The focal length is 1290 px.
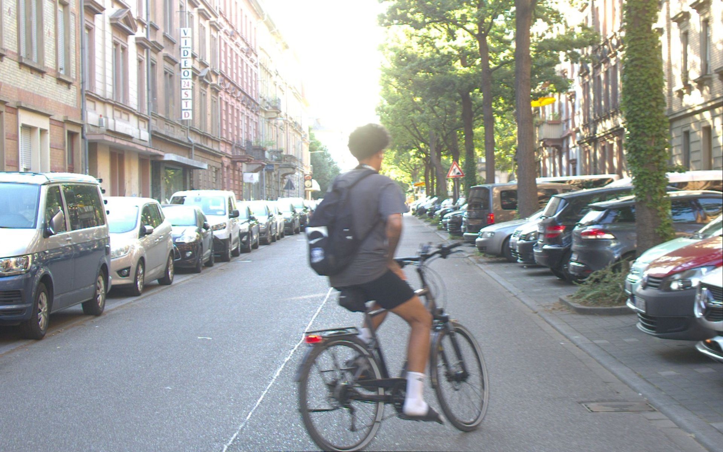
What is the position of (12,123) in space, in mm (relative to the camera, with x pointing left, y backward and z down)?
(8512, -31700, -2383)

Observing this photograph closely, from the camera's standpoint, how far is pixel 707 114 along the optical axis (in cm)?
4372

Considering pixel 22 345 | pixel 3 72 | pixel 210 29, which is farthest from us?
pixel 210 29

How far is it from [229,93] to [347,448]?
65.2 metres

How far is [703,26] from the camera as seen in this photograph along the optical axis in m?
44.0

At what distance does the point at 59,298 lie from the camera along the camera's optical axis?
15.2 meters

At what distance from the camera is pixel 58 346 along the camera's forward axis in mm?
13951

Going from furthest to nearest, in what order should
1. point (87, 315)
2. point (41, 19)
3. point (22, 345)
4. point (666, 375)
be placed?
1. point (41, 19)
2. point (87, 315)
3. point (22, 345)
4. point (666, 375)

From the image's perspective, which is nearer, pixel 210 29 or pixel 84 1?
pixel 84 1

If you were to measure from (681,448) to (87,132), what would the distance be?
33498 millimetres

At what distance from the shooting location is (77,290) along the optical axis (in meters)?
15.9

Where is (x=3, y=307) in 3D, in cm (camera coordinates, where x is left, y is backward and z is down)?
(351, -1272, 84)

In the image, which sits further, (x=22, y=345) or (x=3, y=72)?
(x=3, y=72)

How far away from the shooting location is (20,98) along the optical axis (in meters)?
32.1

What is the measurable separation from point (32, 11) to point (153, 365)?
919 inches

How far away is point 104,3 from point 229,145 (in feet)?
102

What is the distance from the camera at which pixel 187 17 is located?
57955 millimetres

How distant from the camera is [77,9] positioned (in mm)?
38516

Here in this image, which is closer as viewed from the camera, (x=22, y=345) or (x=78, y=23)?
(x=22, y=345)

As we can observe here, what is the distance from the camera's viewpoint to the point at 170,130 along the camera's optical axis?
51827 mm

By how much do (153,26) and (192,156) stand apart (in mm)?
6002

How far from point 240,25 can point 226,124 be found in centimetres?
933

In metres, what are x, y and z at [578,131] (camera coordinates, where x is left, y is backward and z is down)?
(-12.57, -73.96, -5.11)
